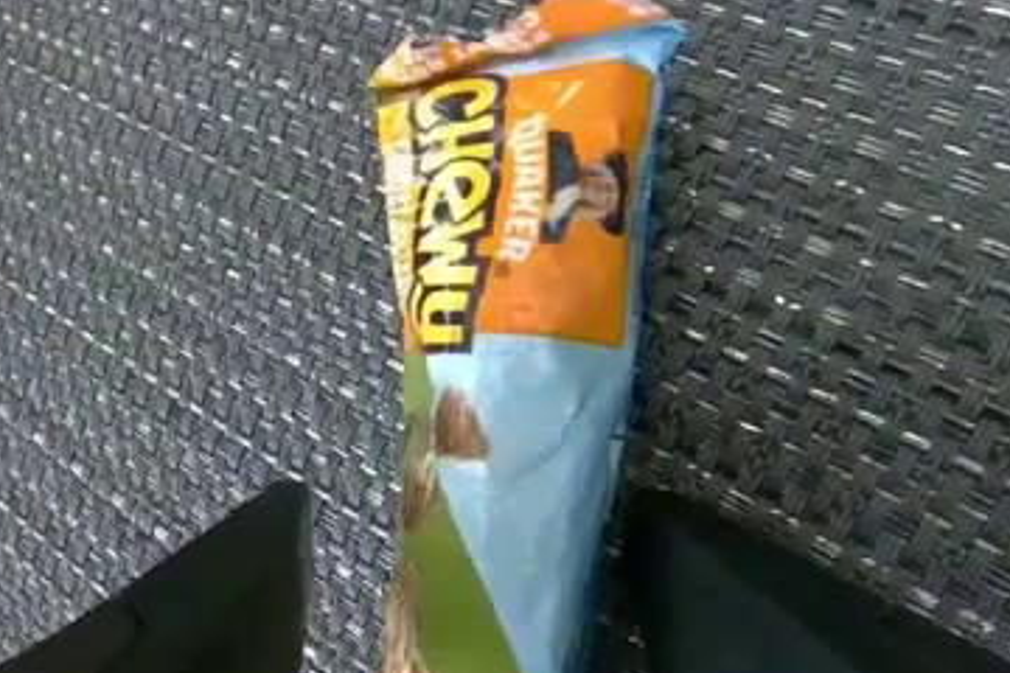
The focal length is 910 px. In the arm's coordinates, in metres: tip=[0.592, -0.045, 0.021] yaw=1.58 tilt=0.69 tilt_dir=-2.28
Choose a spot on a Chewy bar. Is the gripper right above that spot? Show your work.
Chewy bar: at (520, 113)
Spot straight below the gripper: (495, 533)
Gap right in the image ≈ 0.008 m
Gap up in the image ≈ 0.047 m
Image right, in the arm's axes = (cos(yaw), sin(yaw)) = (cos(1.58), sin(1.58)) = (-0.009, 1.000)
Image up, in the arm's axes = (-sin(yaw), cos(yaw)) = (-1.000, -0.009)
Move = gap right · image right + gap up · image up = 0.008 · (-0.009, 1.000) + 0.047 · (-1.000, -0.009) = (-0.047, 0.008) m
New position = tip + move = (0.592, -0.045) + (-0.047, 0.008) = (0.545, -0.037) m
Length of the move = √((-0.047)² + 0.008²) = 0.048 m
Lined up (within 0.02 m)? 0.048 ≥ 0.02, so no
